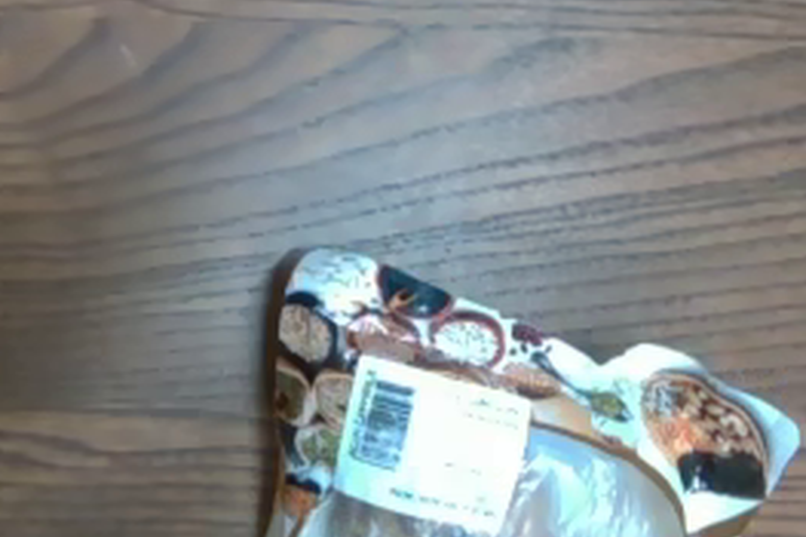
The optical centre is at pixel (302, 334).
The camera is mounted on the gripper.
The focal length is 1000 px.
What is the position of the white barcode label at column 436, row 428 expressed in the camera frame? Axes: x right, y down, z forward. Answer in mm.
=> (36, 25, 271)
